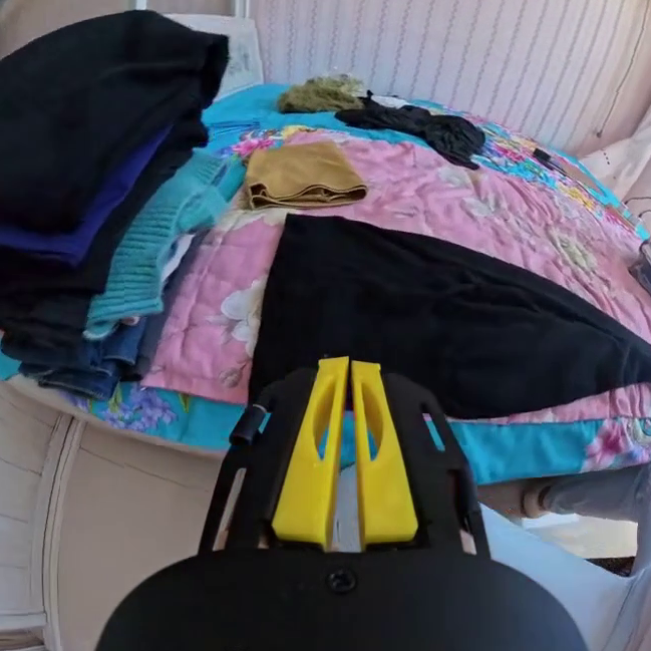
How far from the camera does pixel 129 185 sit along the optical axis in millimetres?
264

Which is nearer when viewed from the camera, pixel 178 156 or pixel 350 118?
pixel 178 156

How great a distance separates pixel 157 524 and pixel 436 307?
1.137 m

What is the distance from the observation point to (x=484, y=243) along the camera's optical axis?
55.9cm

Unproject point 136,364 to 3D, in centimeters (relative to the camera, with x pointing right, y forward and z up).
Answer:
(-26.2, 34.2, -4.7)

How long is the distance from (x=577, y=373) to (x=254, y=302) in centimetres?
54.0

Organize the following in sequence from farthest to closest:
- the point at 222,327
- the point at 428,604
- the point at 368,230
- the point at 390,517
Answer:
the point at 368,230, the point at 222,327, the point at 390,517, the point at 428,604

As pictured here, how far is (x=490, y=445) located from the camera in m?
0.351

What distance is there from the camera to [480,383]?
1.149ft

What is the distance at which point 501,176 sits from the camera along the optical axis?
2.725 feet

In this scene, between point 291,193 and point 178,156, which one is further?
point 291,193

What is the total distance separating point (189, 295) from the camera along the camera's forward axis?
0.424 metres

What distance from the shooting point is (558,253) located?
0.605m

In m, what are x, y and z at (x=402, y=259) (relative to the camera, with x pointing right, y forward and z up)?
(0.129, 0.465, 0.115)

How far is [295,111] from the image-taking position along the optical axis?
1180 millimetres

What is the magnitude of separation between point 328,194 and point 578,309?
575 millimetres

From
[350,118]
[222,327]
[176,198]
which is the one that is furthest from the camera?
[350,118]

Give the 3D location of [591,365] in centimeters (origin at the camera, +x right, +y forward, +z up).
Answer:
(46.7, 35.6, -5.6)

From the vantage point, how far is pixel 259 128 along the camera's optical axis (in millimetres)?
1005

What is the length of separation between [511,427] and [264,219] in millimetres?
567

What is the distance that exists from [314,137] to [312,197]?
0.470 m

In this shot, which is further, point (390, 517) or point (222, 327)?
point (222, 327)

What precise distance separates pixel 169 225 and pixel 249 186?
0.322m
